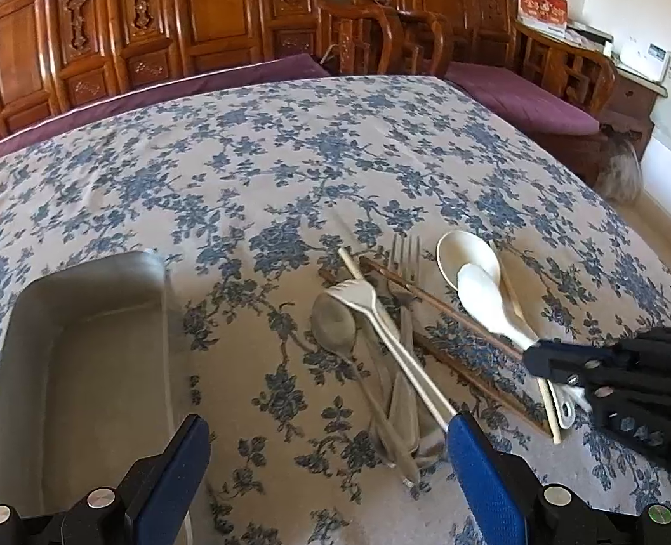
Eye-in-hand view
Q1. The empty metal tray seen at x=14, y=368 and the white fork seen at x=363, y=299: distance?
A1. roughly 9.4 inches

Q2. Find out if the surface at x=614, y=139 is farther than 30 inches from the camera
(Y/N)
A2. Y

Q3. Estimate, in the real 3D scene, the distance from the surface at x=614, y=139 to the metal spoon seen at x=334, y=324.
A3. roughly 65.7 inches

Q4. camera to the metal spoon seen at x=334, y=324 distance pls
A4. roughly 10.5 inches

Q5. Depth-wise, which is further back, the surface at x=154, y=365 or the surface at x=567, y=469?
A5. the surface at x=154, y=365

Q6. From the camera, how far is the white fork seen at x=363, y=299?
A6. roughly 10.0 inches

